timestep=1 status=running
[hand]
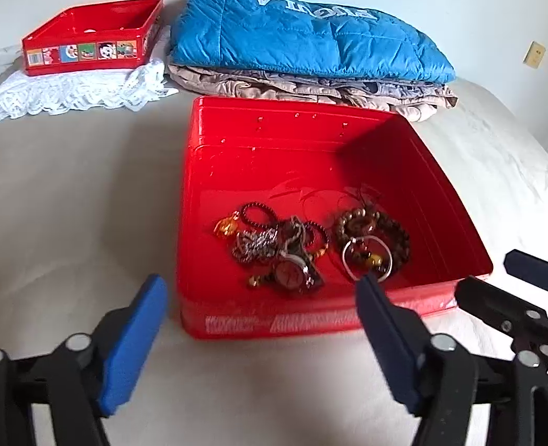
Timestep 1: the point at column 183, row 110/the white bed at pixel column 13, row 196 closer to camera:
the white bed at pixel column 13, row 196
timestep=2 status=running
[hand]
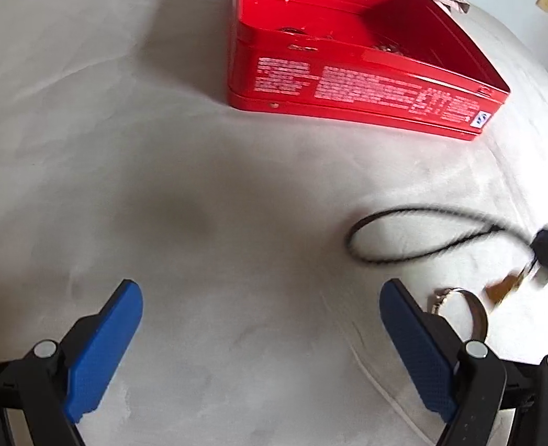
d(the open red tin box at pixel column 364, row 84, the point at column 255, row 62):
8.0 centimetres
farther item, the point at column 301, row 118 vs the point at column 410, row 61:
the point at column 301, row 118
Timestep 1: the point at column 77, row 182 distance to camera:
29.4 centimetres
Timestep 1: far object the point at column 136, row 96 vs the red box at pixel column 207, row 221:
the point at column 136, row 96
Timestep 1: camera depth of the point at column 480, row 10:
59.6 centimetres
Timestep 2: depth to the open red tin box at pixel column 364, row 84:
20.8 centimetres
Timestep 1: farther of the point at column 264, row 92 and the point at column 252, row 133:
the point at column 264, row 92
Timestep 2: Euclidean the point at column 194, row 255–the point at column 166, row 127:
9.4 centimetres
